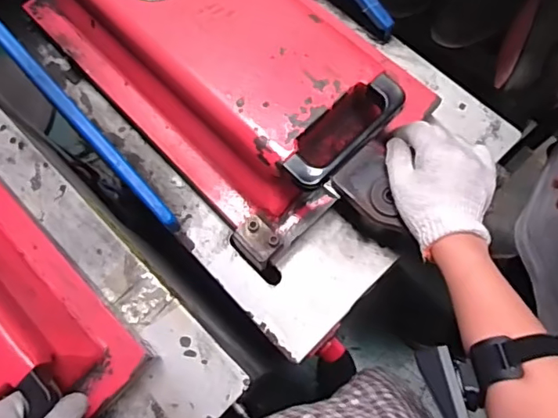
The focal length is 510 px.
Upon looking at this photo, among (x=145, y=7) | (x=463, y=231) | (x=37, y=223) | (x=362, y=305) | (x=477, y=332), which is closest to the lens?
(x=477, y=332)

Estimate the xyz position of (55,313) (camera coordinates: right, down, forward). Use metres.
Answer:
(-0.249, 0.115, 0.549)

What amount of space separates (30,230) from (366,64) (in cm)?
44.9

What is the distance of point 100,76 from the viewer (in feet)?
2.14

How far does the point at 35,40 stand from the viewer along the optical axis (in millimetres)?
698

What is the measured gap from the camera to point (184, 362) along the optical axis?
594 millimetres

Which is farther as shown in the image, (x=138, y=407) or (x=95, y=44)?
(x=95, y=44)

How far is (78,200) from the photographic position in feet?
2.14

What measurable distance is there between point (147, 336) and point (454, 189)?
0.38 m

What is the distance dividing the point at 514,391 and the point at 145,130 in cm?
47.6

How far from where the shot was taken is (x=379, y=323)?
4.709 ft

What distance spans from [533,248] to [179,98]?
49.4 centimetres

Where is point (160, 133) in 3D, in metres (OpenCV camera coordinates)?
(-0.150, -0.095, 0.624)

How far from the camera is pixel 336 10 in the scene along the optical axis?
71.8cm

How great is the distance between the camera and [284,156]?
0.52 m

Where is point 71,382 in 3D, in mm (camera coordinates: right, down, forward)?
(-223, 184, 535)

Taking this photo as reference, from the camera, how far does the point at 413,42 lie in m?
0.73

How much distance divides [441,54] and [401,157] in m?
0.26

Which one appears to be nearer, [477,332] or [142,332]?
[477,332]

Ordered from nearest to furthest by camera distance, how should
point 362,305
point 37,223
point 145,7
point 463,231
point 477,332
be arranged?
point 477,332 → point 463,231 → point 145,7 → point 37,223 → point 362,305

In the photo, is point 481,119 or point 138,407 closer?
point 138,407

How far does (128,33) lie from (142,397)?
42.2 cm

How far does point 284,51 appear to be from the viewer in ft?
1.78
